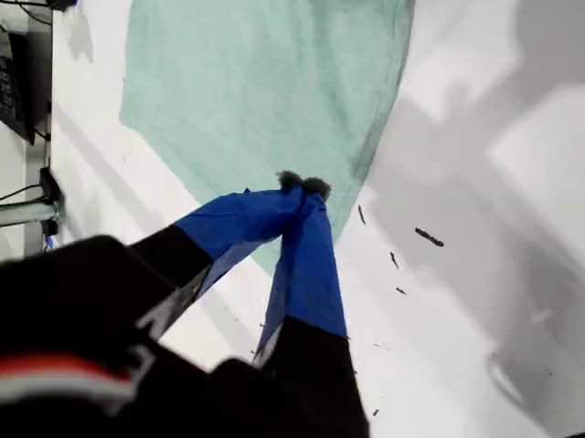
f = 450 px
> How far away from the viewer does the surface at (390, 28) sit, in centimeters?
21.6
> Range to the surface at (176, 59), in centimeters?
35.8
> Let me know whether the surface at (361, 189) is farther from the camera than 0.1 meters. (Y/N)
Y
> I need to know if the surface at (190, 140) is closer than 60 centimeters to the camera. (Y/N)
Y
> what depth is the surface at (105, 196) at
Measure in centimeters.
50.7
